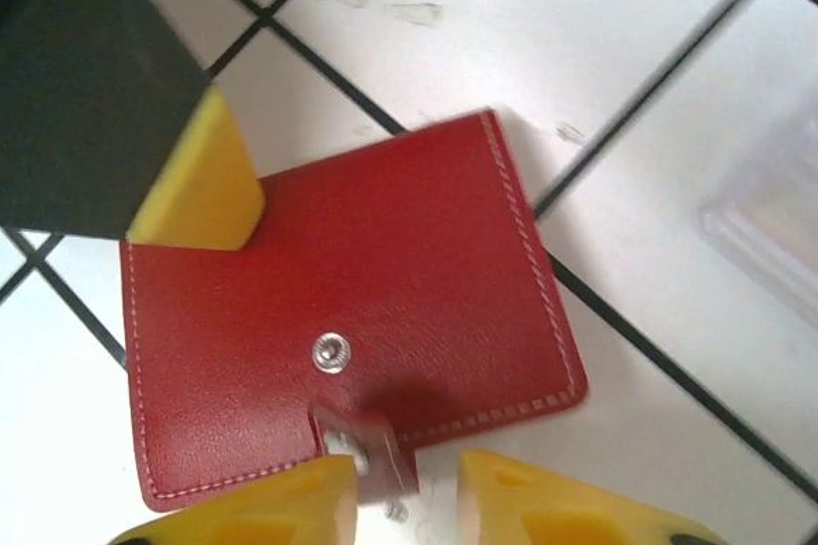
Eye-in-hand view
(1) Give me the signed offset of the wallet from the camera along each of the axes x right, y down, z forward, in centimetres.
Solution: (-1.0, -0.1, 13.3)
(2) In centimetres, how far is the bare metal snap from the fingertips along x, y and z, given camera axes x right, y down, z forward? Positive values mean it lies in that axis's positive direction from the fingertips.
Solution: (-1.6, -1.7, 3.6)
